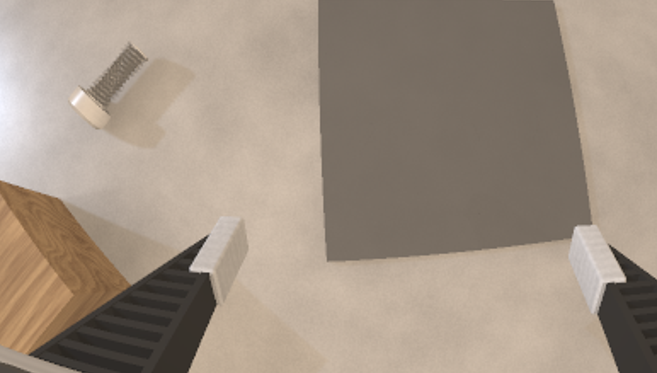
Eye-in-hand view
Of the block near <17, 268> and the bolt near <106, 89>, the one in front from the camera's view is the block.
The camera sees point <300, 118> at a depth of 19.3 cm.
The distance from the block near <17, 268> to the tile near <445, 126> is 15.9 cm.
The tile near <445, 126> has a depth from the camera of 18.8 cm.
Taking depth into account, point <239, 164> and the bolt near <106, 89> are 6.1 cm apart.
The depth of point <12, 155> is 19.2 cm.
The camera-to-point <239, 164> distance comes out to 19.0 cm.
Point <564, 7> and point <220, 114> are 15.8 cm apart.
